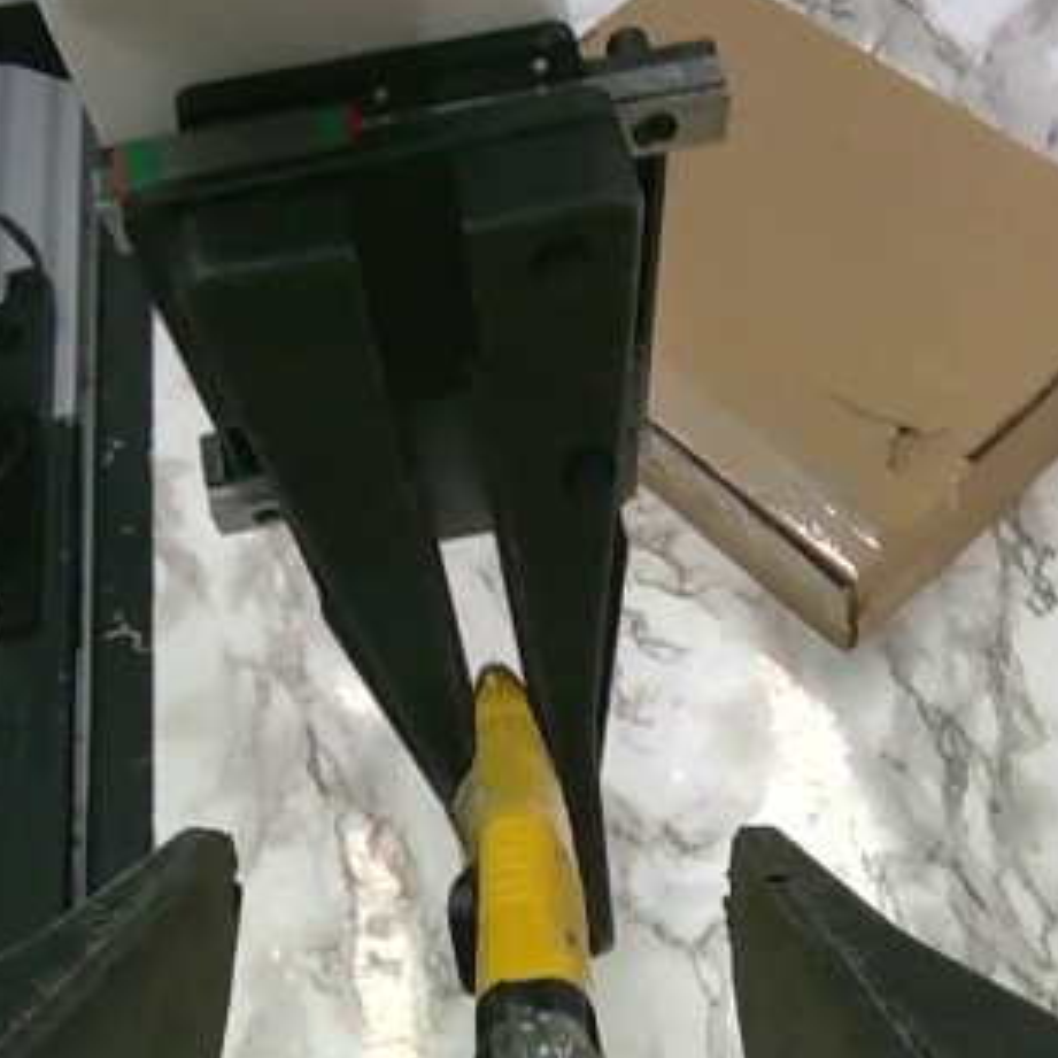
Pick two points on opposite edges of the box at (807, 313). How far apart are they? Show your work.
Physical span ≈ 19.4 cm
Edge pixels: (685, 515), (940, 97)
Apparent span = √((940 - 685)² + (515 - 97)²) = 490 px
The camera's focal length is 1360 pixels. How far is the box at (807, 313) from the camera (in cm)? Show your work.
Depth = focal length × physical span / apparent span = 1360 × 19.4 / 490 = 53.8 cm
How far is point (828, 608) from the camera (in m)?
0.485
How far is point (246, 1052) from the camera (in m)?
0.494
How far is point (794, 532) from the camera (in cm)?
46.7
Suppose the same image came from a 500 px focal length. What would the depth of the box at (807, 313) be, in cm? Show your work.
Depth = focal length × physical span / apparent span = 500 × 19.4 / 490 = 19.8 cm
